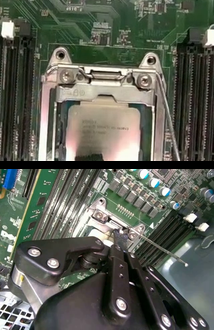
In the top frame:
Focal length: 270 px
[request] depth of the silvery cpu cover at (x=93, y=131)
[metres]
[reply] 0.164 metres
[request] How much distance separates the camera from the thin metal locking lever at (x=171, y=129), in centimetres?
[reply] 17.4 centimetres
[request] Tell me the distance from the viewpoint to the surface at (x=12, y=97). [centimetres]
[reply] 16.3 centimetres
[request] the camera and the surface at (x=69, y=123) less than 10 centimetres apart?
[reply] No
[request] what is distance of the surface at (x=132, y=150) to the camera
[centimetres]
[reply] 16.7 centimetres
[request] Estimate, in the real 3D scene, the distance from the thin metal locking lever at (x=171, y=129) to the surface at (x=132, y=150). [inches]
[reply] 1.1 inches
